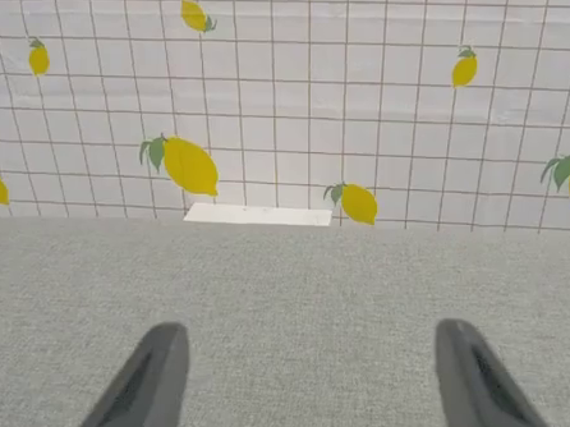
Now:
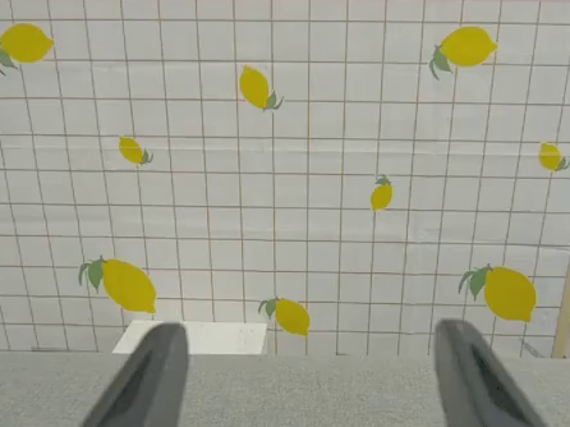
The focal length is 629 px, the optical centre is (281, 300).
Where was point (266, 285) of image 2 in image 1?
[333, 169]
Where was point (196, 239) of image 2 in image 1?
[260, 117]
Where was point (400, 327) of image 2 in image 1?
[474, 218]
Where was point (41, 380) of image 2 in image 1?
[108, 242]
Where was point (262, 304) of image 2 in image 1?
[328, 190]
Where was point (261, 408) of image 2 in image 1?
[343, 276]
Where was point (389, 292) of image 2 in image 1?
[464, 179]
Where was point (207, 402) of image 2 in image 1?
[285, 268]
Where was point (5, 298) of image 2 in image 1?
[65, 177]
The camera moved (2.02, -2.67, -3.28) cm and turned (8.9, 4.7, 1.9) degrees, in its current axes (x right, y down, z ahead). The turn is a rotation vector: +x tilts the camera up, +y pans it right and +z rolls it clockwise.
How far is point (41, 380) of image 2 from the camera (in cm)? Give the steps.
In image 1: (108, 242)
Lens distortion: small
With the camera's turn undone = (108, 242) rotated by (-8.9, -4.7, -1.9) degrees = (51, 347)
Parallax in y = 347 - 380 = -33 px
Pixels from centre = 347 - 300 = 47 px
Depth = (focal length * move down - pixels from centre * move ahead) / parallax = (629 * (-2.67) - 47 * (-3.28)) / (-33) = (-1679.43 - (-154.16)) / (-33) = -1525.27 / (-33) = 46.2 cm
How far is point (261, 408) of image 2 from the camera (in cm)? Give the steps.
In image 1: (343, 276)
Lens distortion: small
With the camera's turn undone = (343, 276) rotated by (-8.9, -4.7, -1.9) degrees = (292, 373)
Parallax in y = 373 - 408 = -35 px
Pixels from centre = 373 - 300 = 73 px
Depth = (focal length * move down - pixels from centre * move ahead) / parallax = (629 * (-2.67) - 73 * (-3.28)) / (-35) = (-1679.43 - (-239.44)) / (-35) = -1439.99 / (-35) = 41.1 cm
